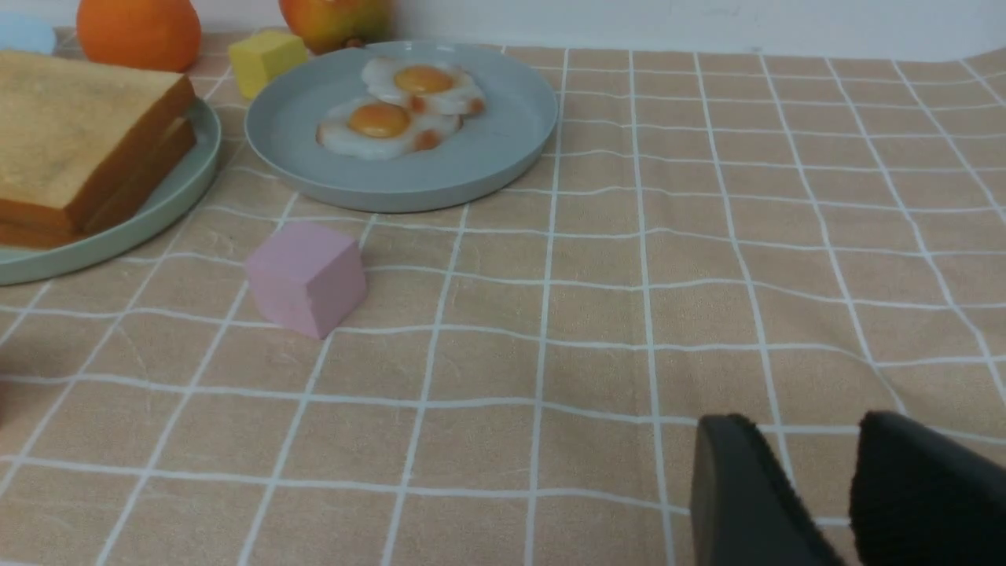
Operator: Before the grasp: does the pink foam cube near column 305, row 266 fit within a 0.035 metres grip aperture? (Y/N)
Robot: N
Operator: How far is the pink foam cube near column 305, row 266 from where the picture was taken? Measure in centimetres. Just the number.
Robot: 30.1
